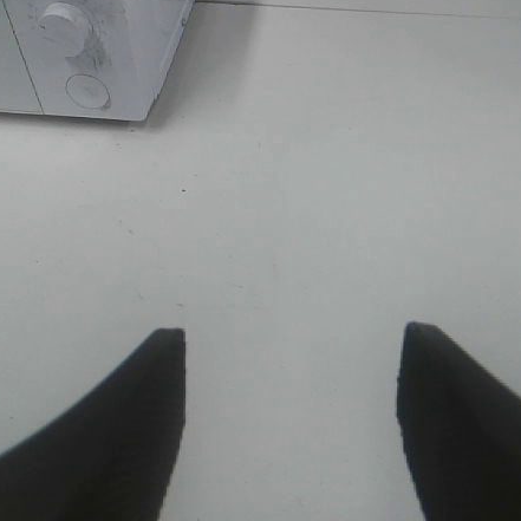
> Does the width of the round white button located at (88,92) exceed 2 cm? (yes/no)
yes
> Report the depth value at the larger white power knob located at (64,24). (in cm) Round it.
approx. 44 cm
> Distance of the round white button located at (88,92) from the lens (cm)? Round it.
approx. 50 cm
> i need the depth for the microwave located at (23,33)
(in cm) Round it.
approx. 47 cm
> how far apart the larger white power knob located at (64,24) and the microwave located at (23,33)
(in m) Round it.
approx. 0.05 m
